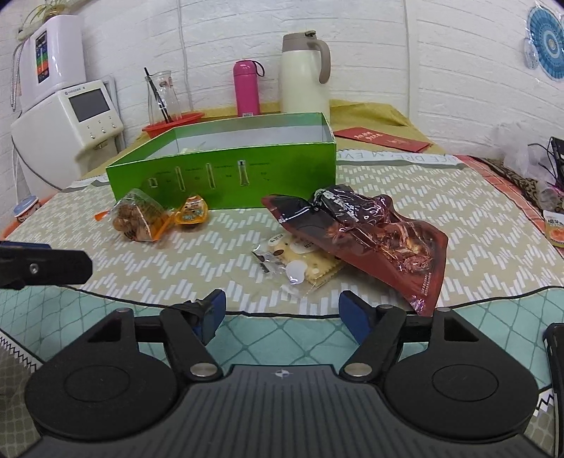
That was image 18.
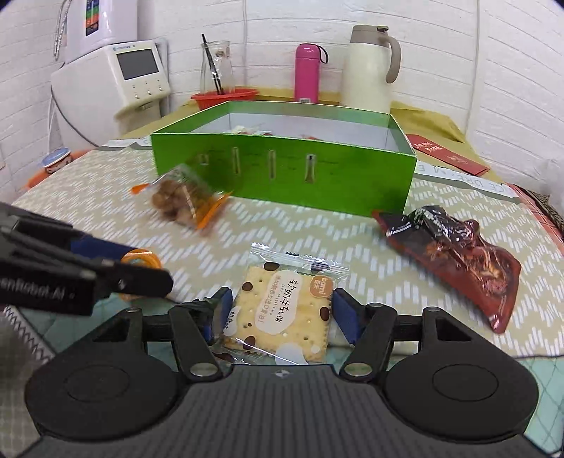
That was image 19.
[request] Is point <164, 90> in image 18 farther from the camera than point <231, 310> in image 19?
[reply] Yes.
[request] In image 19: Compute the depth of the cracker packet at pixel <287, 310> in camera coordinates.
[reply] 5 inches.
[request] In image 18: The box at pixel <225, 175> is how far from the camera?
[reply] 10 inches.
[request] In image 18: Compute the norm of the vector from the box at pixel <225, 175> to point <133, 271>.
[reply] 5 inches.
